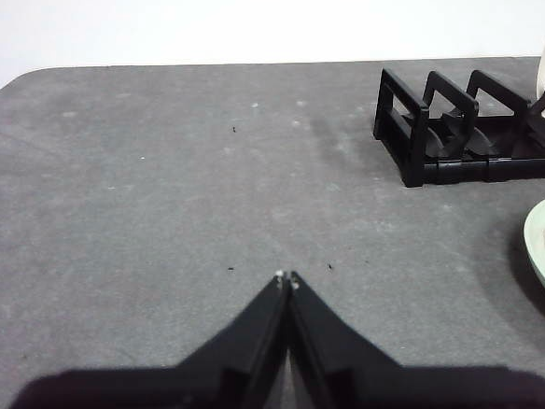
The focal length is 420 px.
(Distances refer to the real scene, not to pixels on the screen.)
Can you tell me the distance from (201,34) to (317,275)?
54.8 cm

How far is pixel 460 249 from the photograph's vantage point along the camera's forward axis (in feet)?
1.07

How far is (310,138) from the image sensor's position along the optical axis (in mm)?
490

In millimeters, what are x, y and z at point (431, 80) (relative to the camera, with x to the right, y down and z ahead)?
(171, -133, 452)

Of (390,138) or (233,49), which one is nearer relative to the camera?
(390,138)

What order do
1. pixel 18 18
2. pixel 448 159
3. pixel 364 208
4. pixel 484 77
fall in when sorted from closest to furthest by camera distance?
pixel 364 208
pixel 448 159
pixel 484 77
pixel 18 18

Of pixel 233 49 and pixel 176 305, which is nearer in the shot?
pixel 176 305

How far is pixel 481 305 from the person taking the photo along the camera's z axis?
27.9 centimetres

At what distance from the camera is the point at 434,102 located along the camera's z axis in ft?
1.92

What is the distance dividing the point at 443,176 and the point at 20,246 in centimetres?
36.8

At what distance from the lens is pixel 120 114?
549 mm

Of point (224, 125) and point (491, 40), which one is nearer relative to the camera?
point (224, 125)

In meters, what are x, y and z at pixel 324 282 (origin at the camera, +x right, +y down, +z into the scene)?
(0.037, 0.055, 0.298)

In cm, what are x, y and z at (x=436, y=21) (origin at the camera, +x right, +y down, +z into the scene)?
(28.8, -32.3, 73.7)

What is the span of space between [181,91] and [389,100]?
0.31 meters

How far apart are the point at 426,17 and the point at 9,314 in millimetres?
744

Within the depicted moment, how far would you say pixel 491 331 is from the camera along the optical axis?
26.2 centimetres

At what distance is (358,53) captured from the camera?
757mm

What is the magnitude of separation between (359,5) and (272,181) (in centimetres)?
45.8

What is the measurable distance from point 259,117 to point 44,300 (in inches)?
13.17

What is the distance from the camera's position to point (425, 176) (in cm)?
39.8

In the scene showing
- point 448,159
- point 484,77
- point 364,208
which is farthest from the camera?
point 484,77

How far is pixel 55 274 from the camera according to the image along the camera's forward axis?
0.31m
